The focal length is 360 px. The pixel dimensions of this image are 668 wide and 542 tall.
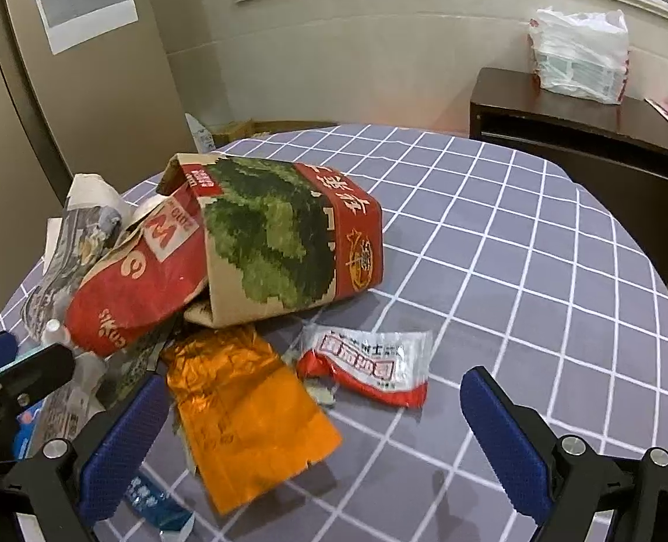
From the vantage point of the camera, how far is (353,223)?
178 mm

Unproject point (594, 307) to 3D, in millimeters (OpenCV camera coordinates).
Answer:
(157, 22, 173)

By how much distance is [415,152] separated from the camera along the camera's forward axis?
1.088ft

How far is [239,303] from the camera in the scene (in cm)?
14.8

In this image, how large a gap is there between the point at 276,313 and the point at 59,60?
903 millimetres

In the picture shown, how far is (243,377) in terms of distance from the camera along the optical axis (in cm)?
16.1

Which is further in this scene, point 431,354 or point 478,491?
point 431,354

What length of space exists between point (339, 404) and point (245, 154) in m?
0.31

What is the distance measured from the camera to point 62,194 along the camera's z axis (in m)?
0.69

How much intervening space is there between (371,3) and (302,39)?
0.28 m

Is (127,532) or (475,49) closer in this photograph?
(127,532)

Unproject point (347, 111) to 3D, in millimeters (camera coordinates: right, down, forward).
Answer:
(51, -565, 1188)

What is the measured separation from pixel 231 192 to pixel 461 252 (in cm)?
14.9

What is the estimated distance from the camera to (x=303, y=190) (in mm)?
168

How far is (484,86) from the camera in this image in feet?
2.29

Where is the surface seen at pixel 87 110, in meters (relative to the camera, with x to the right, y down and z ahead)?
(-0.614, -0.407, 0.684)

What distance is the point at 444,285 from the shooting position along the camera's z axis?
205mm

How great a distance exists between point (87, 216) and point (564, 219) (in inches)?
13.94

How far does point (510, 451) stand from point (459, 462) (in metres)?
0.06

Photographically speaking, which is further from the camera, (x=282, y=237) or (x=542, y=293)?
(x=542, y=293)

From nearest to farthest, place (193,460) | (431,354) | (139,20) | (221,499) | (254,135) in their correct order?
(221,499) < (193,460) < (431,354) < (139,20) < (254,135)

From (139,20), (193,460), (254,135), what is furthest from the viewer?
(254,135)

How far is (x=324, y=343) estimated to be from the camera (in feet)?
0.55
